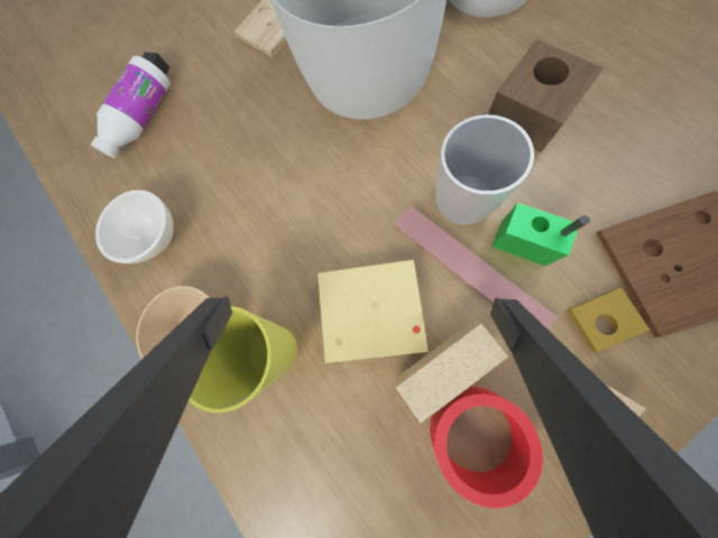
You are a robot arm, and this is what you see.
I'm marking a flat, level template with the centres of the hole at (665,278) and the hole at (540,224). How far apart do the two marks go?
around 15.2 centimetres
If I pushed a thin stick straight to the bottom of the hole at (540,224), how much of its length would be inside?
around 1.6 centimetres
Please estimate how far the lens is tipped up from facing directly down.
around 14°
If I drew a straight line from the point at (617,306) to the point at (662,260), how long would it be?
around 7.5 centimetres
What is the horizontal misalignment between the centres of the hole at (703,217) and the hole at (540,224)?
around 19.4 centimetres
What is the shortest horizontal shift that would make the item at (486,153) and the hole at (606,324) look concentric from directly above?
around 21.1 centimetres
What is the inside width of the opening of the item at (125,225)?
around 9.1 centimetres
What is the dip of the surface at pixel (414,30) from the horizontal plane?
around 89°
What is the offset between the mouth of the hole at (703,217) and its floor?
around 0.6 centimetres
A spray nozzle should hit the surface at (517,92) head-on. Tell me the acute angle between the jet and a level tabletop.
around 90°
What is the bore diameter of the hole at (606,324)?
around 2.3 centimetres
